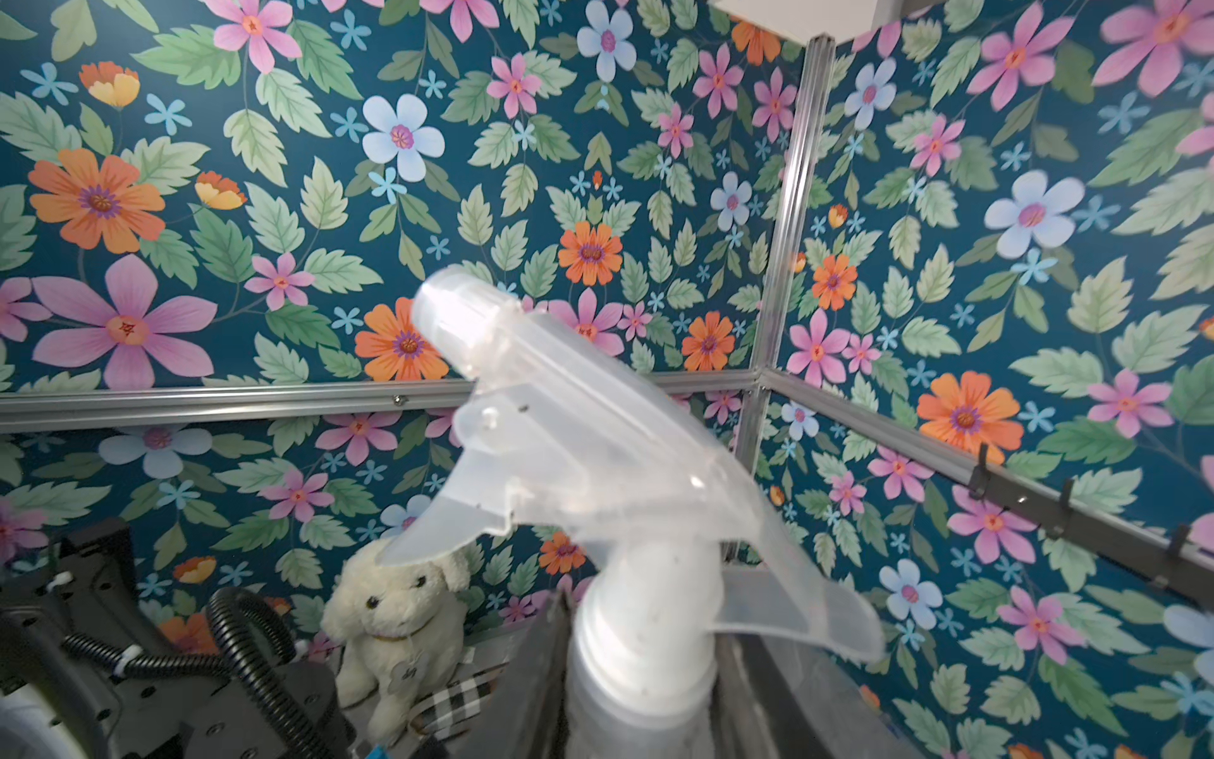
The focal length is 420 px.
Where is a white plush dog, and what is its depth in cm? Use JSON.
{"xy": [394, 610], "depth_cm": 51.0}
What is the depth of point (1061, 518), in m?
0.447
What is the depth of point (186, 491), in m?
0.496
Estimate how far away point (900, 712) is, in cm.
63.3
